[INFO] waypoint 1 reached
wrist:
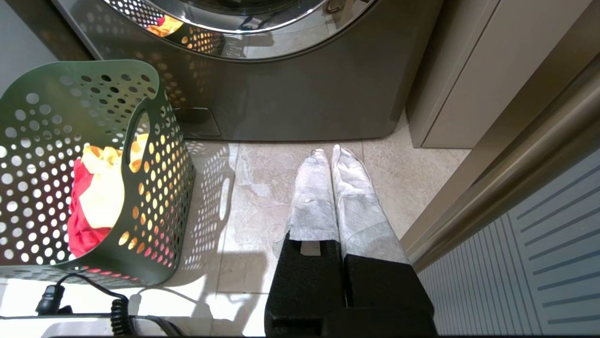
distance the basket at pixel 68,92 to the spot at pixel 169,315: 500 millimeters.
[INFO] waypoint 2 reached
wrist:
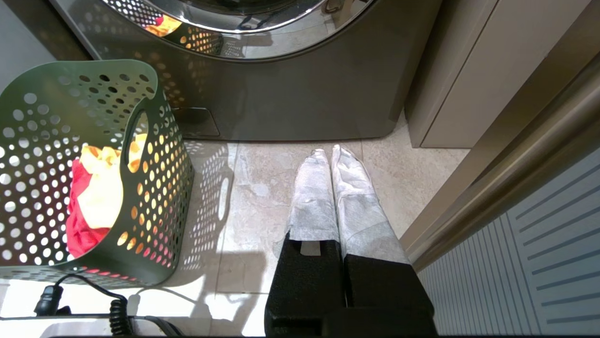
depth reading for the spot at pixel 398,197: 761 millimeters.
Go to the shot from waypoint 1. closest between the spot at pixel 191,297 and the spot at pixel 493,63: The spot at pixel 493,63.
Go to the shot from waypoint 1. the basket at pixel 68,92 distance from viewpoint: 627 millimeters.
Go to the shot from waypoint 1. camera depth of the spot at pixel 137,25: 542 millimeters.
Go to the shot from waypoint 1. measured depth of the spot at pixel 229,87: 664 millimeters.
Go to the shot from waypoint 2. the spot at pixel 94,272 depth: 477 millimeters.
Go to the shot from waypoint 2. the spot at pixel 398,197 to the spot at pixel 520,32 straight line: 410 millimeters.
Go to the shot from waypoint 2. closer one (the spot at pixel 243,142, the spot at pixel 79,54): The spot at pixel 79,54.
